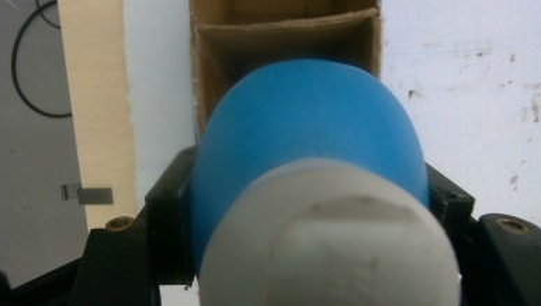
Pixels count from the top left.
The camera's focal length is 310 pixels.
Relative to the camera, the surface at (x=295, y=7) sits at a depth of 0.31 meters.
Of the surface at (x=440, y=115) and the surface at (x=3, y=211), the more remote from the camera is the surface at (x=3, y=211).
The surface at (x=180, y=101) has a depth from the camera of 0.34 meters.
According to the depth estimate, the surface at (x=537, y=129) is 0.32 meters from the camera.
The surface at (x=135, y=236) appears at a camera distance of 0.07 meters.
